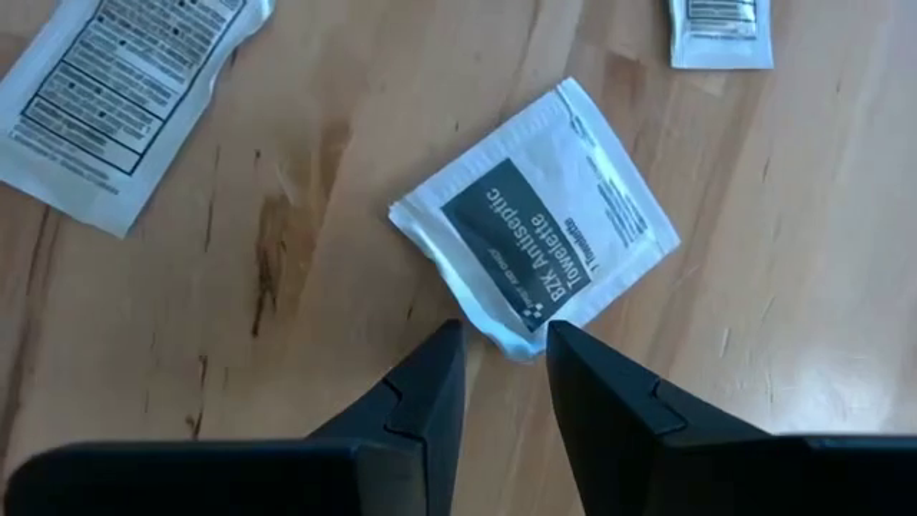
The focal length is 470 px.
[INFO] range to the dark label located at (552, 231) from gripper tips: 0.026m
